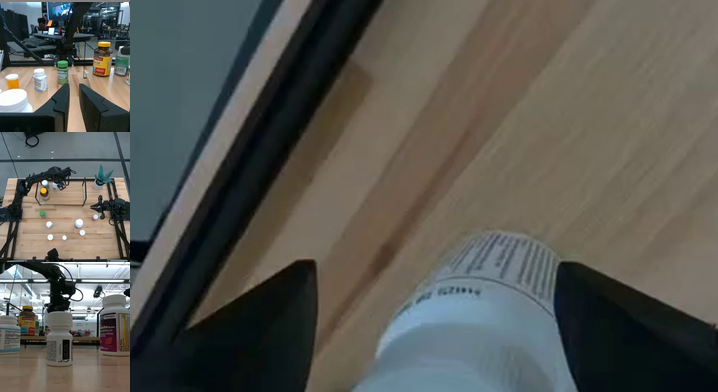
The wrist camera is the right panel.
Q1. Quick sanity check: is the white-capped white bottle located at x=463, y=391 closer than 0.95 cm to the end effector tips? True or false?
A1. False

